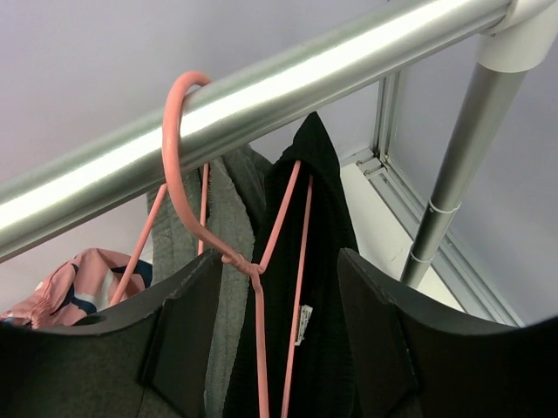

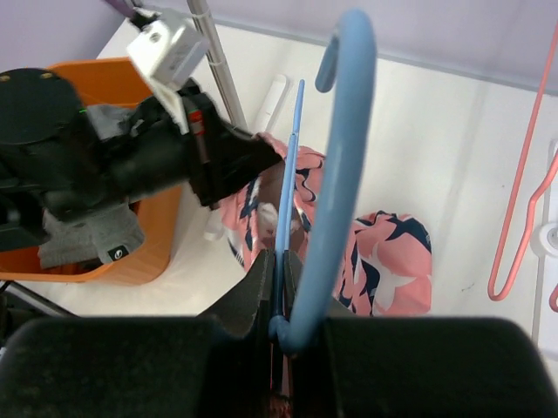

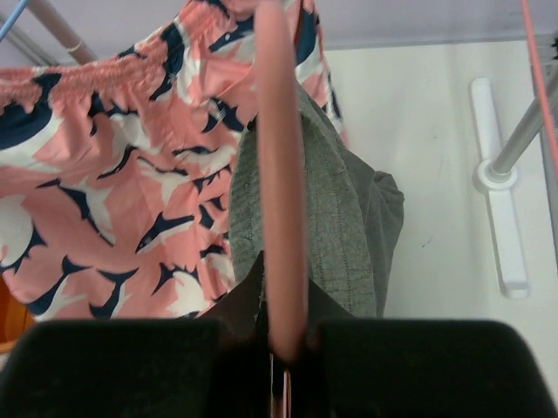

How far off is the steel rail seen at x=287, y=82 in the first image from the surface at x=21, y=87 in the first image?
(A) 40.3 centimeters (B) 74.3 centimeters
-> (A)
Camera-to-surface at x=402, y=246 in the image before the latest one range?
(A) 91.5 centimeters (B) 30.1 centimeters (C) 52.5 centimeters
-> (C)
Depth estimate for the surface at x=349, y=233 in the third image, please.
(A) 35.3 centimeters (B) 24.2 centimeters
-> (B)
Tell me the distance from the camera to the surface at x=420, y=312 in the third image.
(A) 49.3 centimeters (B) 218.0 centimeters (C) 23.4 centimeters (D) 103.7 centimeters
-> (A)
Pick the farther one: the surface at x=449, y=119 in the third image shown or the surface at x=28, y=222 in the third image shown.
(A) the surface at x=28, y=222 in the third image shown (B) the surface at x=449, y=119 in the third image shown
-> (B)
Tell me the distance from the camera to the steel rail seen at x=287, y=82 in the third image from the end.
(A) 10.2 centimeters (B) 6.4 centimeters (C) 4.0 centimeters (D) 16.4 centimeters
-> (A)
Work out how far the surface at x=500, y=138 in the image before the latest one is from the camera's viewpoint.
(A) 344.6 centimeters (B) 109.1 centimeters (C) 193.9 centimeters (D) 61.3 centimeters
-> (D)
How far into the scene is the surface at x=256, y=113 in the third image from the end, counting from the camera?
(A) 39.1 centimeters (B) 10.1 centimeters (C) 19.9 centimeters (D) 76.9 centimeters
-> (B)
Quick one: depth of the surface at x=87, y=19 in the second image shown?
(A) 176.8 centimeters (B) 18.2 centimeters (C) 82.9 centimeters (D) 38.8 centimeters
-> (C)
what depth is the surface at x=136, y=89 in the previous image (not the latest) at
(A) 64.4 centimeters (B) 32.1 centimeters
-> (A)
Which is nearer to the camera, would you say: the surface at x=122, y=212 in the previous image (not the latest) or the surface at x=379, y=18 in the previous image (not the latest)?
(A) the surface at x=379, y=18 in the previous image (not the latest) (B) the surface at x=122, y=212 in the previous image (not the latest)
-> (B)
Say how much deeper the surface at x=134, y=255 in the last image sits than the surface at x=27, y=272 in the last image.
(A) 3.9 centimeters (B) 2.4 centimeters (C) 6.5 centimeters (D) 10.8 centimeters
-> (D)
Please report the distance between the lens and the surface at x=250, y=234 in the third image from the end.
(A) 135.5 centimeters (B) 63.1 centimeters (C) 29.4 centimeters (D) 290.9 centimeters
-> (C)
